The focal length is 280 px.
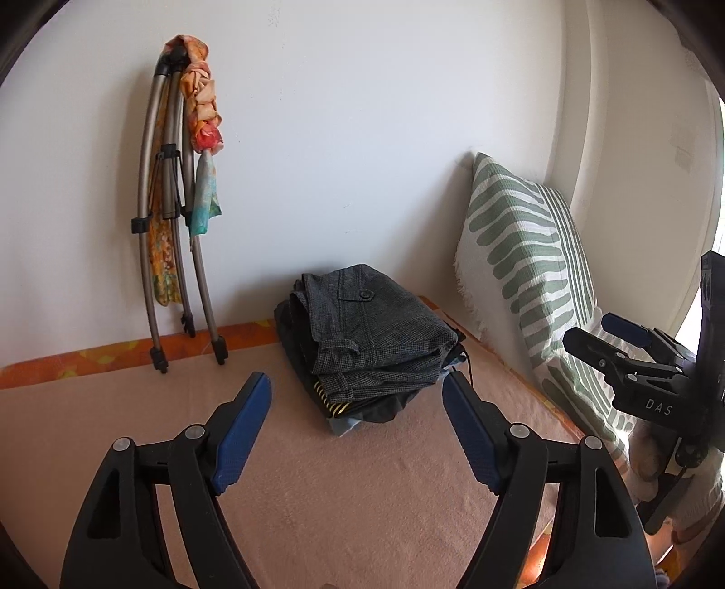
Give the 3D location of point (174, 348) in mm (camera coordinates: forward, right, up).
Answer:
(429, -340, -89)

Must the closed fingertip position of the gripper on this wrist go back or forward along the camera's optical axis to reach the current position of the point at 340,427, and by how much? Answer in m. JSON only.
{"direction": "forward", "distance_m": 0.213}

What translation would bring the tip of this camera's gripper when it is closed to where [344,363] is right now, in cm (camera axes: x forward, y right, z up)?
(21.8, -1.7, -4.5)

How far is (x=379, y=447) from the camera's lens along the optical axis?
348 millimetres

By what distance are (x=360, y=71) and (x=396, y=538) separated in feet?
2.31

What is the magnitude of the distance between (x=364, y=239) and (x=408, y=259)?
151 mm

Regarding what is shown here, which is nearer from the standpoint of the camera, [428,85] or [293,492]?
[293,492]

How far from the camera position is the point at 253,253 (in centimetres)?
47.7

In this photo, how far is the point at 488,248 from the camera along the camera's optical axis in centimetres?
60.0

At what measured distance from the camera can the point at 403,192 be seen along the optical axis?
22.52 inches

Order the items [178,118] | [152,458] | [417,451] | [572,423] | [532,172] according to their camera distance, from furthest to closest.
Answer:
[532,172], [572,423], [417,451], [178,118], [152,458]

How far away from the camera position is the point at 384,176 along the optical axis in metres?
0.53

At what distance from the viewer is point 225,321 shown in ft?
1.69

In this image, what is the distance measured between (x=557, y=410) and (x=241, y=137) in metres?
0.78

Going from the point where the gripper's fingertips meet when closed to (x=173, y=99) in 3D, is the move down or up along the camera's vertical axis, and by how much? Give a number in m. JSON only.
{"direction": "up", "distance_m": 0.290}

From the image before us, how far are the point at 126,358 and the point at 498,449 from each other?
1.844 ft

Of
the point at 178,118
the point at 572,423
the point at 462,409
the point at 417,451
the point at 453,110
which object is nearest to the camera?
the point at 462,409

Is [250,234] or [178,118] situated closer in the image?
[178,118]

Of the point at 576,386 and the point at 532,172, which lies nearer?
the point at 576,386

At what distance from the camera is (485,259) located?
0.61 metres

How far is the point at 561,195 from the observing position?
2.591ft

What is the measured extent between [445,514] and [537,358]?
400mm

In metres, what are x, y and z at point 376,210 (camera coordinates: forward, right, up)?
(0.562, 0.039, 0.189)

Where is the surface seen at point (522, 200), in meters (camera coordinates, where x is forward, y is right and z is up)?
(0.575, 0.410, 0.249)

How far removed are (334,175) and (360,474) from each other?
0.49 m

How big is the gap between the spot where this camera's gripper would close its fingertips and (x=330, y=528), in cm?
24.9

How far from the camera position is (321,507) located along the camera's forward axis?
0.26 m
